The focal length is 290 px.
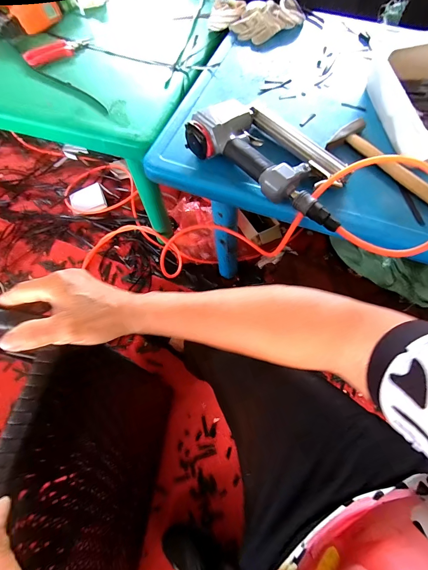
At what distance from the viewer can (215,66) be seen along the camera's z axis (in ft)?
2.006

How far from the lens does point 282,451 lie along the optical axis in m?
0.407

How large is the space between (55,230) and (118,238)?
241mm

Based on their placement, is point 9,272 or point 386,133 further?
point 9,272

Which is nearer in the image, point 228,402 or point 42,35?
point 228,402

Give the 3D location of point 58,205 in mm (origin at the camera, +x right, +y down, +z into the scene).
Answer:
(-587, -302, 1116)

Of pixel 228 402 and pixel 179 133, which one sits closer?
pixel 228 402

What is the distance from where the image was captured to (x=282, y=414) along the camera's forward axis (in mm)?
422

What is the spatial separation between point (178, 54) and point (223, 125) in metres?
0.359

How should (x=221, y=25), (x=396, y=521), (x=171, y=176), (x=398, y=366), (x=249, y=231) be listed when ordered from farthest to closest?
(x=249, y=231) → (x=221, y=25) → (x=171, y=176) → (x=396, y=521) → (x=398, y=366)

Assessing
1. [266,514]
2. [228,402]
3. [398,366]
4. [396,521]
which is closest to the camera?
[398,366]

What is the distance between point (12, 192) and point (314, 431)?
4.410 ft

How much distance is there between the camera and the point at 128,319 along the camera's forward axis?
0.261m

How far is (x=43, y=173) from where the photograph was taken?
1221 millimetres

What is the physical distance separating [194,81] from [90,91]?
217 millimetres

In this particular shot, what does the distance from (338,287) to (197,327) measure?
812 millimetres

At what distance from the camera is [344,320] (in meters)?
0.230

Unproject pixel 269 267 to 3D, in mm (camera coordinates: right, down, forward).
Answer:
(184, -60, 980)

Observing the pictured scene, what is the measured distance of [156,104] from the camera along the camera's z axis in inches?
23.44

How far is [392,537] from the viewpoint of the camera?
0.704 feet

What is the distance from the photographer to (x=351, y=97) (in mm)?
567

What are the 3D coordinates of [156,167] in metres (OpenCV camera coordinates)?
(-0.100, -0.202, 0.503)

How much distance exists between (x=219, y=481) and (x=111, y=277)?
657 mm
